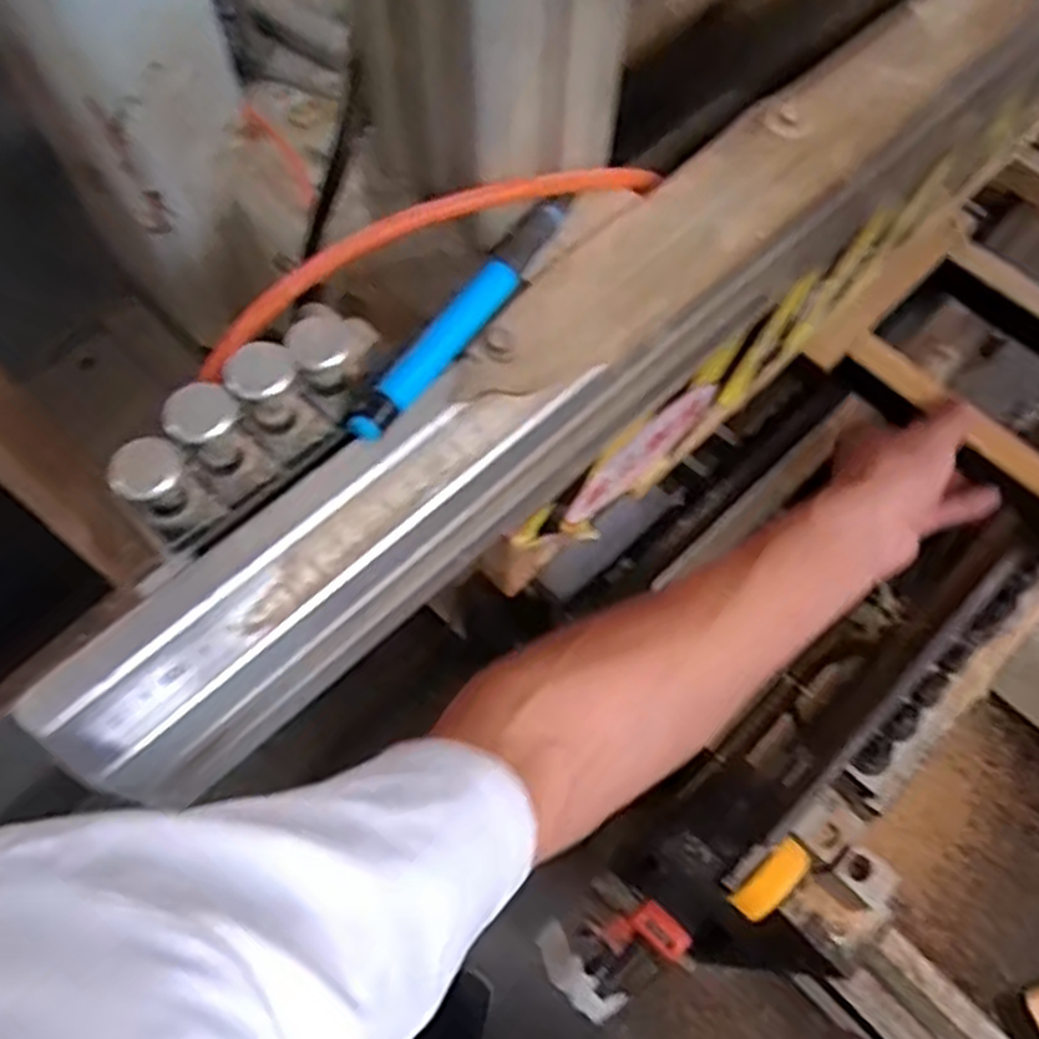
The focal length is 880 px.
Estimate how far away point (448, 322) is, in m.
0.29
